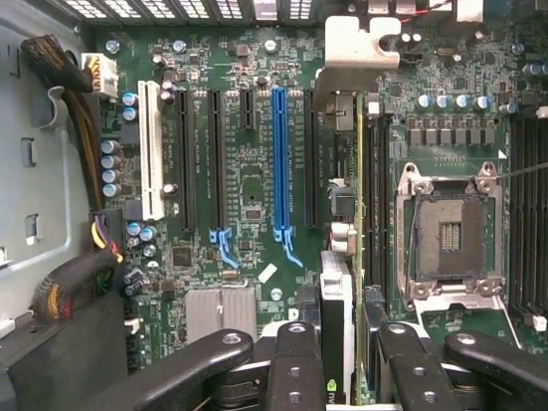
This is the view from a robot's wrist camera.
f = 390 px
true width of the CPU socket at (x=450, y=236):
7.8 centimeters.
